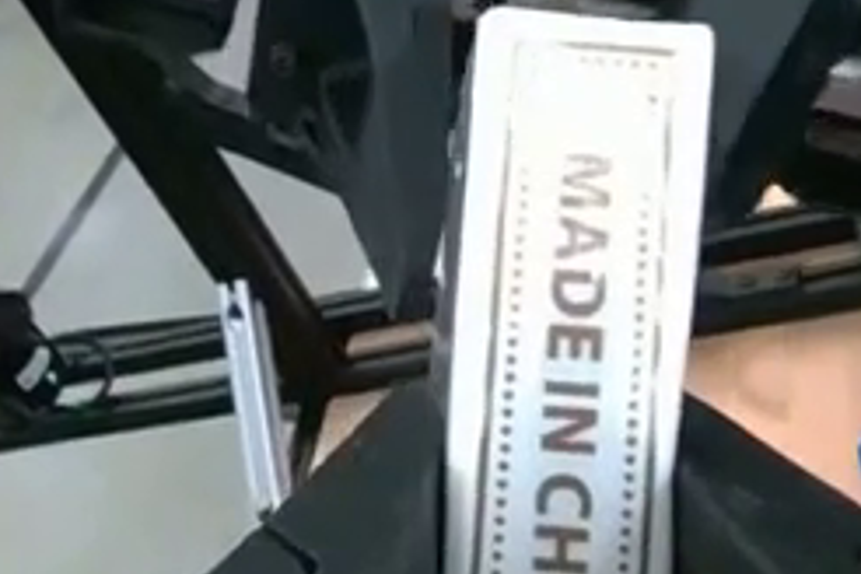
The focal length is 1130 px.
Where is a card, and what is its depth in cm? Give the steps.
Pixel: (558, 439)
Opposite edges: (446, 430), (676, 444)
Apparent span = sqrt((676 - 446)^2 + (444 - 430)^2) = 230 px
Actual span ≈ 1.8 cm
Distance from the camera = focal length * actual span / apparent span = 1130 * 1.8 / 230 = 8.8 cm
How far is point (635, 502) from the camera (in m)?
0.085
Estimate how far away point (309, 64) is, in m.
0.204
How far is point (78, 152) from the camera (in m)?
3.250
